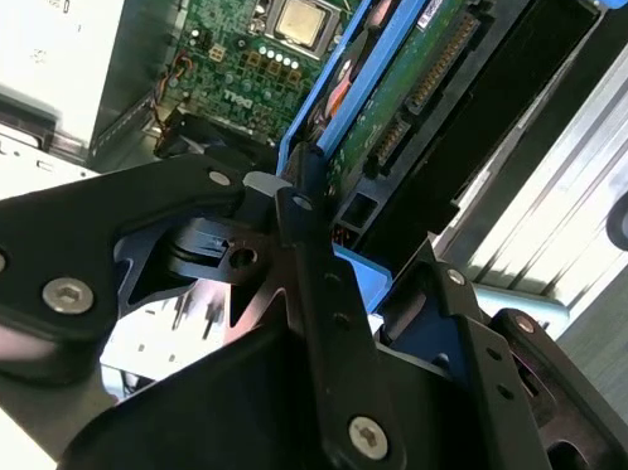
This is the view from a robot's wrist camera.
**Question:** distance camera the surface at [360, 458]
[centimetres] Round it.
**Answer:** It's 6cm away.

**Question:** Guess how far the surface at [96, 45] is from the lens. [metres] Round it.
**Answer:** Maybe 0.28m.

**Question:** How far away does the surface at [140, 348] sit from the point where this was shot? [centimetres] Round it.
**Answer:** I'd say 63cm.

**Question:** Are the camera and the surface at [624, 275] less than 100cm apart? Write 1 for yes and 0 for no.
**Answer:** 0

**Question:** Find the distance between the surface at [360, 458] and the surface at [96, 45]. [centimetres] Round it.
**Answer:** It comes to 29cm.

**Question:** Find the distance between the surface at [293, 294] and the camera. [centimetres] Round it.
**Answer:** It's about 9cm away.

